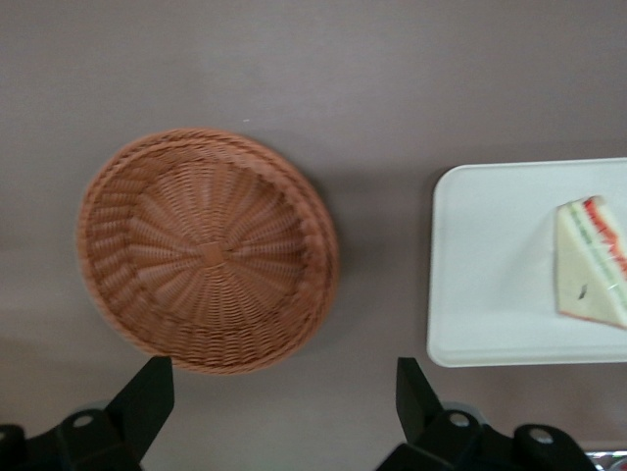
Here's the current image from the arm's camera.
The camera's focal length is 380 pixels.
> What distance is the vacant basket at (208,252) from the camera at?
0.463 meters.
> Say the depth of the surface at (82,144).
0.440 meters.
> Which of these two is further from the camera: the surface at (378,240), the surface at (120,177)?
The surface at (378,240).
